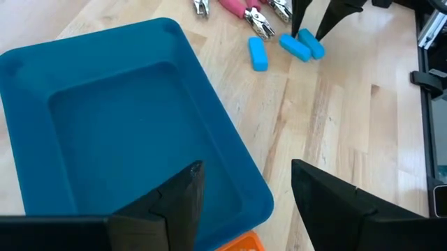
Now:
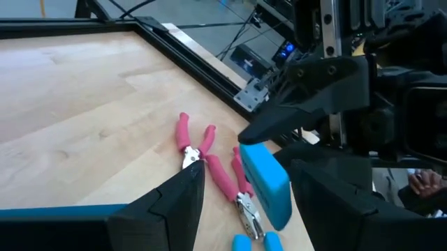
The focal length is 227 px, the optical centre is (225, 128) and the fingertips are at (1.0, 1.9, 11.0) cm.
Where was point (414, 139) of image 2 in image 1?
out of view
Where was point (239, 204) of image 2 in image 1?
[249, 18]
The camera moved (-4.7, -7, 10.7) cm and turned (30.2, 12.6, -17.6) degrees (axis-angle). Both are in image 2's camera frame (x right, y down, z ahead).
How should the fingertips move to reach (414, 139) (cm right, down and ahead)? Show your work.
Match in image 1: out of view, so can't triangulate
Estimated depth ≈ 13.7 cm
Right of the camera ≈ 11.6 cm
Down from the camera ≈ 0.7 cm
Offset = (right, down, depth) - fingertips = (11.6, 0.7, 13.7) - (1.0, 1.9, 11.0) = (10.6, -1.2, 2.7) cm
Would closing now pinch that exact spot? no
